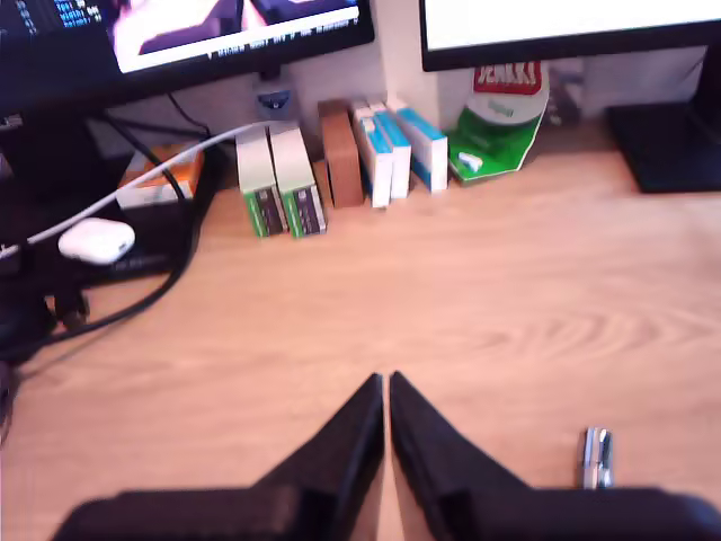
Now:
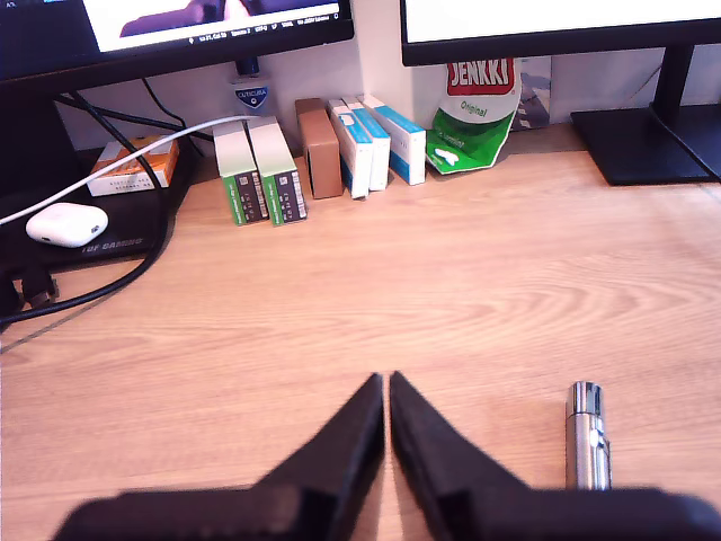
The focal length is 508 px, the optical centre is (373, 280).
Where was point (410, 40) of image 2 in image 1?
[430, 46]
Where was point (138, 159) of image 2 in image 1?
[162, 172]
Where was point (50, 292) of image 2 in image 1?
[81, 311]
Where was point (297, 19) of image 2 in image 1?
[316, 27]
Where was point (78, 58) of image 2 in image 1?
[99, 79]
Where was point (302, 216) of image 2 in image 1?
[322, 229]
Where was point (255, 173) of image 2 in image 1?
[274, 187]
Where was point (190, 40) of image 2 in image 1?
[209, 55]
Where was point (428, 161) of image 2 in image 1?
[451, 167]
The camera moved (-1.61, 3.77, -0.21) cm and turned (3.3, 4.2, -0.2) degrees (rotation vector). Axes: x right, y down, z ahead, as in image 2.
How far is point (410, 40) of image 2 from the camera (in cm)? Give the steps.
Same point in image 1: (430, 46)
Lens distortion: small
With the camera's turn undone = (430, 46) rotated by (-3.3, -4.2, 0.2) degrees = (392, 82)
Parallax in y = 82 - 40 = 42 px
Pixels from centre = 82 - 280 = -198 px
Depth = (focal length * move down - pixels from centre * move ahead) / parallax = (508 * 3.77 - (-198) * (-0.21)) / 42 = (1915.16 - 41.58) / 42 = 1873.58 / 42 = 44.6 cm
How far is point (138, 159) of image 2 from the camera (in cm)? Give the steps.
Same point in image 1: (162, 172)
Lens distortion: small
With the camera's turn undone = (162, 172) rotated by (-3.3, -4.2, 0.2) degrees = (120, 198)
Parallax in y = 198 - 159 = 39 px
Pixels from centre = 198 - 280 = -82 px
Depth = (focal length * move down - pixels from centre * move ahead) / parallax = (508 * 3.77 - (-82) * (-0.21)) / 39 = (1915.16 - 17.22) / 39 = 1897.94 / 39 = 48.7 cm
